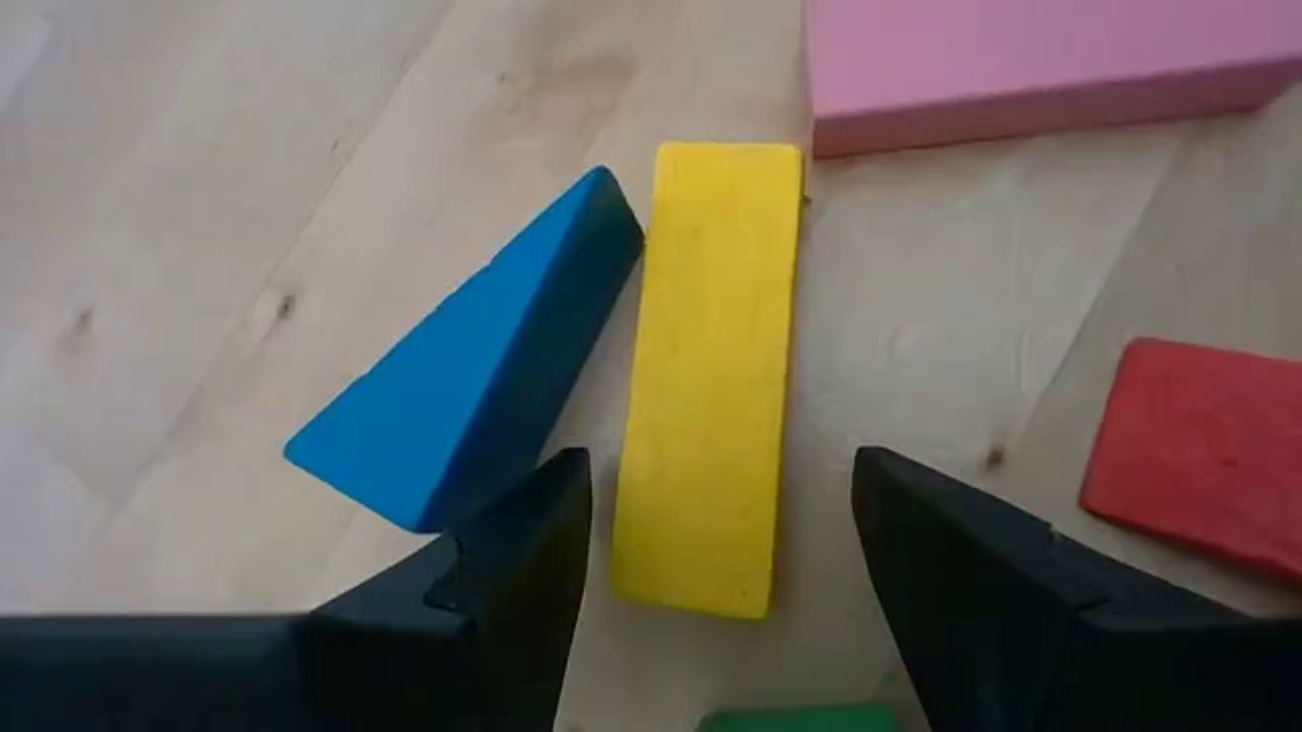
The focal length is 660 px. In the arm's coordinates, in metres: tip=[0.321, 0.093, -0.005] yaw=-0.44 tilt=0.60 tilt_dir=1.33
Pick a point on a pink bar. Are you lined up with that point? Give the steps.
Pink bar: pixel (1028, 66)
Where the gripper would land if lowered straight down: (716, 487)
Offset right in the picture ≈ 0.051 m
Offset up in the picture ≈ 0.065 m
Picture right, in the arm's axes = (cos(yaw), sin(yaw)) = (cos(-0.44), sin(-0.44)) = (0.905, -0.426)
Picture up, in the arm's axes = (-sin(yaw), cos(yaw)) = (0.426, 0.905)
Move = offset right · picture right + offset up · picture up = 0.051 · (0.905, -0.426) + 0.065 · (0.426, 0.905) = (0.074, 0.037) m
New position = tip + move = (0.321, 0.093) + (0.074, 0.037) = (0.395, 0.130) m
Length of the move = √(0.074² + 0.037²) = 0.083 m
Lined up (within 0.02 m)? 0.083 ≥ 0.02, so no
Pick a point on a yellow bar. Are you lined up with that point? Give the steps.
Yellow bar: pixel (708, 377)
Where the gripper would land if lowered straight down: (716, 487)
Offset right in the picture ≈ -0.001 m
Offset up in the picture ≈ 0.016 m
Picture right, in the arm's axes = (cos(yaw), sin(yaw)) = (cos(-0.44), sin(-0.44)) = (0.905, -0.426)
Picture up, in the arm's axes = (-sin(yaw), cos(yaw)) = (0.426, 0.905)
Move = offset right · picture right + offset up · picture up = -0.001 · (0.905, -0.426) + 0.016 · (0.426, 0.905) = (0.006, 0.015) m
New position = tip + move = (0.321, 0.093) + (0.006, 0.015) = (0.327, 0.108) m
Length of the move = √(0.006² + 0.015²) = 0.016 m
Lined up (within 0.02 m)? 0.016 < 0.02, so yes
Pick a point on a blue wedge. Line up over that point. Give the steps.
Blue wedge: pixel (472, 387)
Where the gripper would land if lowered straight down: (716, 487)
Offset right in the picture ≈ -0.034 m
Offset up in the picture ≈ 0.013 m
Picture right, in the arm's axes = (cos(yaw), sin(yaw)) = (cos(-0.44), sin(-0.44)) = (0.905, -0.426)
Picture up, in the arm's axes = (-sin(yaw), cos(yaw)) = (0.426, 0.905)
Move = offset right · picture right + offset up · picture up = -0.034 · (0.905, -0.426) + 0.013 · (0.426, 0.905) = (-0.025, 0.026) m
New position = tip + move = (0.321, 0.093) + (-0.025, 0.026) = (0.296, 0.119) m
Length of the move = √((-0.025)² + 0.026²) = 0.036 m
Lined up already (within 0.02 m)? 0.036 ≥ 0.02, so no
